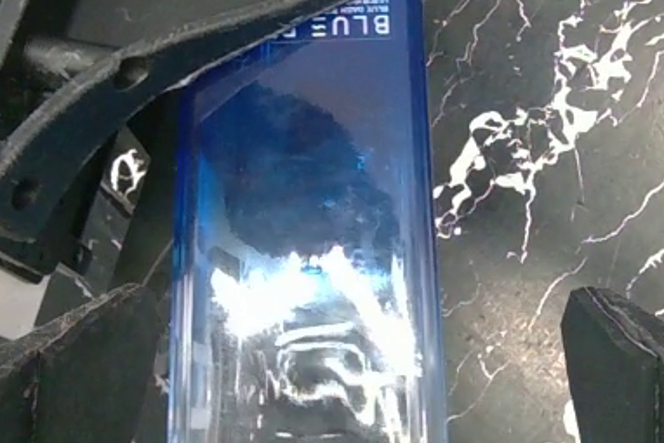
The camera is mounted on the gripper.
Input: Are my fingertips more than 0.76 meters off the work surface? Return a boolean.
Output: False.
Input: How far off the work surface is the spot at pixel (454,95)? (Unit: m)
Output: 0.000 meters.
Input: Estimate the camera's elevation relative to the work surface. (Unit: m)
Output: 0.443 meters.
